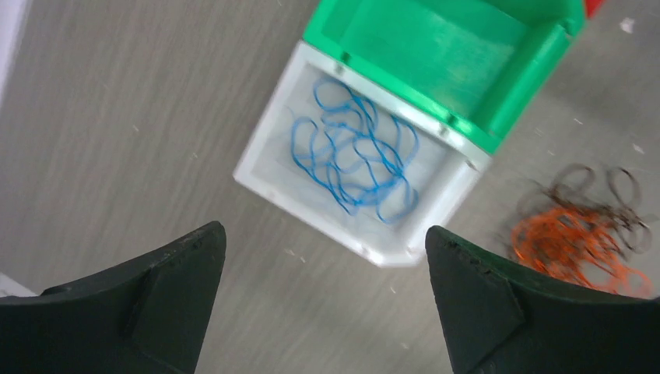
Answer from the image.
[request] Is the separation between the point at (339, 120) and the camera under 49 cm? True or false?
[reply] True
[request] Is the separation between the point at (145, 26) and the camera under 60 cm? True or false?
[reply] True
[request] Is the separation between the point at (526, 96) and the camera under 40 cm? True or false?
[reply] True
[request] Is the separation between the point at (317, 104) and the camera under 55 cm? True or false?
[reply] True
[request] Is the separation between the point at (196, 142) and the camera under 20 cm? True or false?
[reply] False
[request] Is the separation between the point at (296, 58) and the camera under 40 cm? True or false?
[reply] True
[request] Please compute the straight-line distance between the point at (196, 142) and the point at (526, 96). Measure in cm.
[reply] 31.4 cm
